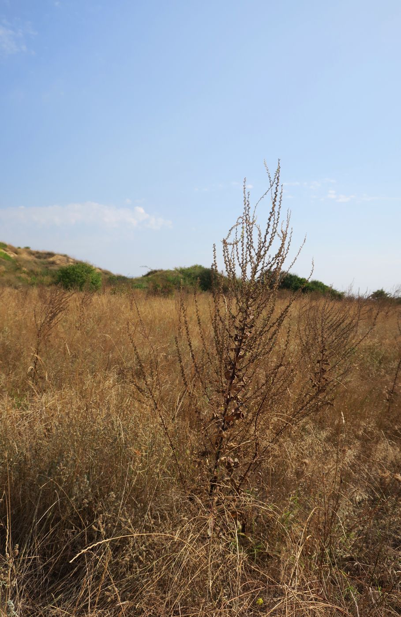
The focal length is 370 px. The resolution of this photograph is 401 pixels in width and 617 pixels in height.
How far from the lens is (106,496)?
2066 mm

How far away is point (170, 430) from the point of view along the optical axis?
2.73 metres

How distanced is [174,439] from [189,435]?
0.38 feet

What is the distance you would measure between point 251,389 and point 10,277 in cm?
1783

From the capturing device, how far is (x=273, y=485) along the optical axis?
2.64 m

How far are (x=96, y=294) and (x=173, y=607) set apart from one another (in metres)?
9.77

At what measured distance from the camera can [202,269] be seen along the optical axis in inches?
791

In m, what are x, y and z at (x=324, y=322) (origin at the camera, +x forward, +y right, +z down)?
(4.56, 1.55, 0.18)

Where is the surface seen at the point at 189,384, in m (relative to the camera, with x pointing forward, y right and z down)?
(2.57, -0.08, 0.53)

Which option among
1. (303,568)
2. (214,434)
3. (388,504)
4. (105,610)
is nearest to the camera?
(105,610)

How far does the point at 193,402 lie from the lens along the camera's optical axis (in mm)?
2463

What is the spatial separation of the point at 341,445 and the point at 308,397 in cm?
66

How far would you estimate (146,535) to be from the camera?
185 cm

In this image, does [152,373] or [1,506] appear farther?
[152,373]

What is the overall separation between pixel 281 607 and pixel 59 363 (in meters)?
3.39

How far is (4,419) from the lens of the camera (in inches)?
108

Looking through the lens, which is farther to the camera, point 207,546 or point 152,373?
point 152,373

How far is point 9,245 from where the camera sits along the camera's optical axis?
24.8m

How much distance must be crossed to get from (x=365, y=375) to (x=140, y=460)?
480cm

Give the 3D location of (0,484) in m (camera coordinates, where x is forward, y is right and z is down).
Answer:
(2.22, -1.21, 1.07)

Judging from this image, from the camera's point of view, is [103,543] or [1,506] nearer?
[103,543]

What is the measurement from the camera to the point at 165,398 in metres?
3.60

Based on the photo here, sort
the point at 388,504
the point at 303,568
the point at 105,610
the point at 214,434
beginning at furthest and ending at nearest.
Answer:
the point at 388,504 → the point at 214,434 → the point at 303,568 → the point at 105,610
